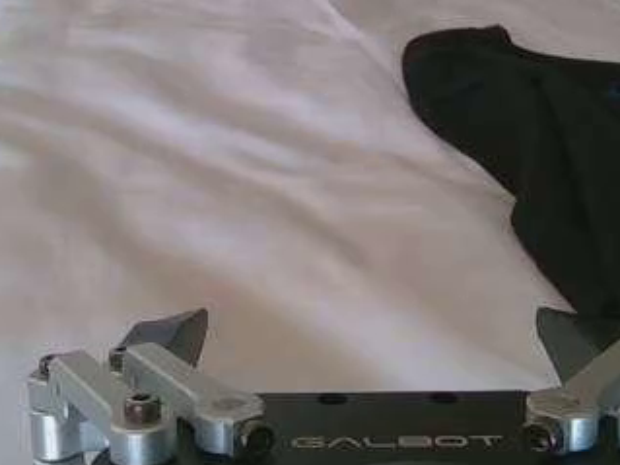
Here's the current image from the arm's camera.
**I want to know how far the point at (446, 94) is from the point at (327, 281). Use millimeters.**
Approx. 185 millimeters.

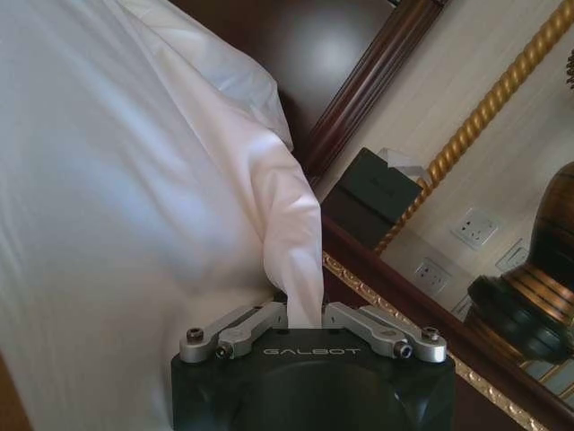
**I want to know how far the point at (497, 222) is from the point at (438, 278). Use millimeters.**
Approx. 210 millimeters.

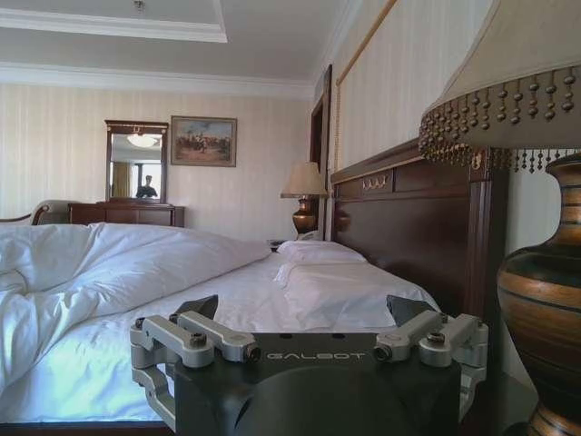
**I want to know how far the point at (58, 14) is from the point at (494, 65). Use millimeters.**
Approx. 4041 millimeters.

